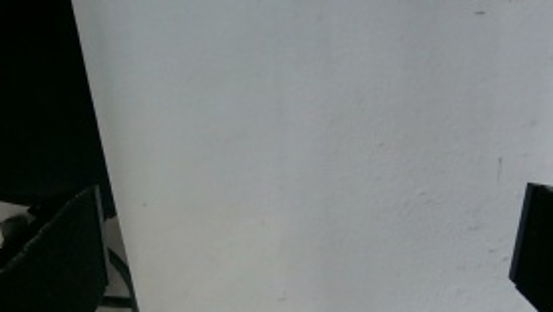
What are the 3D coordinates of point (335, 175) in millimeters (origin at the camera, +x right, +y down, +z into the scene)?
(36, 12, 266)

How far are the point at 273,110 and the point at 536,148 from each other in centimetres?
15.6

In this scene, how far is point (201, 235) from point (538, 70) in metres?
0.221

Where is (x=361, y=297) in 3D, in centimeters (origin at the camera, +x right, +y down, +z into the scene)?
(5.6, 9.4, 28.5)

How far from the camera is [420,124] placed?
0.844 feet

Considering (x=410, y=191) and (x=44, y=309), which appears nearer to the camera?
(x=44, y=309)

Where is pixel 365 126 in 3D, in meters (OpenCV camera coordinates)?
(0.052, -0.017, 0.258)

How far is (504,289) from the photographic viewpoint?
28.1 centimetres

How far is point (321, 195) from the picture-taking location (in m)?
0.269

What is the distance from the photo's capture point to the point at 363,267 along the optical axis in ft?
0.917

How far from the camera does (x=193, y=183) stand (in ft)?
0.883

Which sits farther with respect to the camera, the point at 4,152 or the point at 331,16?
the point at 4,152

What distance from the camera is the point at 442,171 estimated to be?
0.263 metres

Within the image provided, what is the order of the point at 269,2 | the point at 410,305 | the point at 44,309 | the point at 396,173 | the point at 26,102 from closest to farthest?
the point at 44,309
the point at 269,2
the point at 396,173
the point at 410,305
the point at 26,102

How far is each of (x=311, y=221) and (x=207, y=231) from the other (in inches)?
2.63

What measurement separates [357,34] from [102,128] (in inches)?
6.35

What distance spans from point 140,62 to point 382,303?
217mm

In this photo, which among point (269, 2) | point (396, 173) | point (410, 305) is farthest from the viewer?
point (410, 305)

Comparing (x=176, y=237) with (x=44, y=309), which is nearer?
(x=44, y=309)

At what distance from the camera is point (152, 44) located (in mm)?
251

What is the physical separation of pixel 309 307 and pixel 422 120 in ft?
0.465

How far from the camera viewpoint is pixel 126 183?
0.270 metres

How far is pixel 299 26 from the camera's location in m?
0.246
